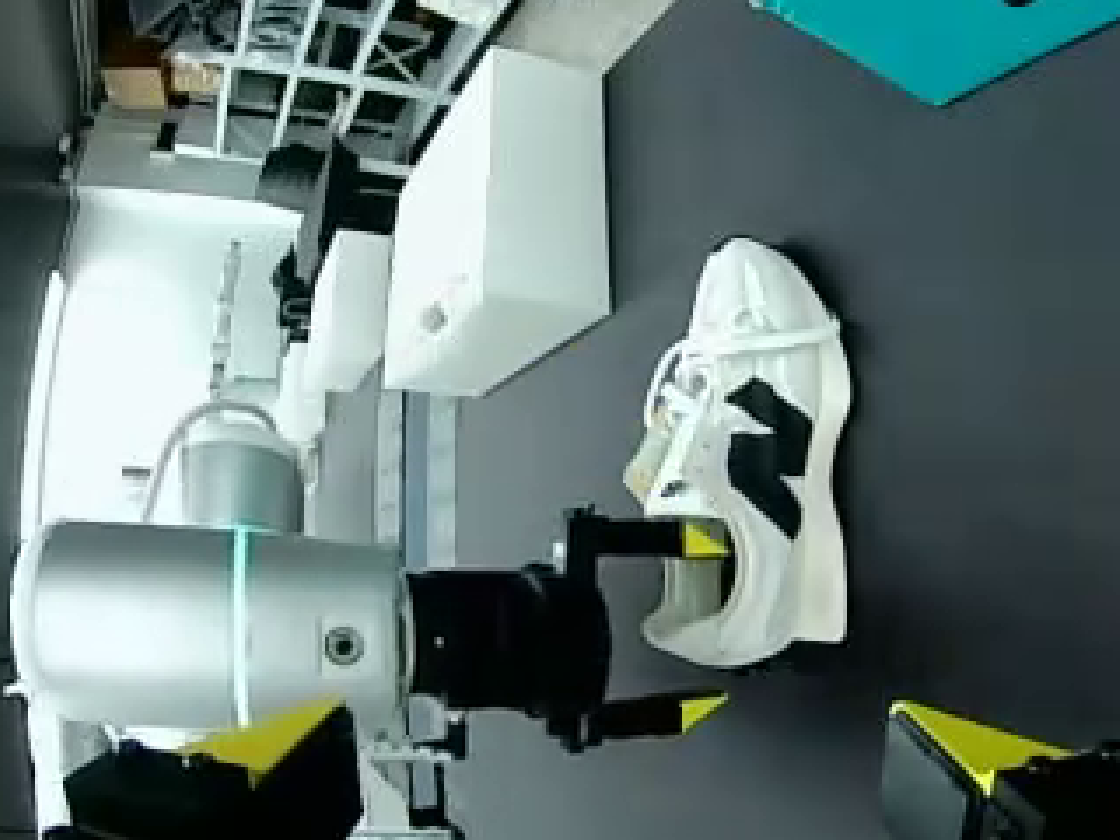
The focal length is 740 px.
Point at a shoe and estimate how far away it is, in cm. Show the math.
Location: (747, 411)
Endpoints: (733, 667), (746, 240)
Size in pixels = sqrt((746 - 733)^2 + (667 - 240)^2) = 427 px
Real size ≈ 27.9 cm
Depth = focal length * real size / size in pixels = 740 * 27.9 / 427 = 48.4 cm
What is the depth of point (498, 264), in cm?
66.9
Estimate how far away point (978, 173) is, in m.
0.38
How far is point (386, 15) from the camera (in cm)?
337.9
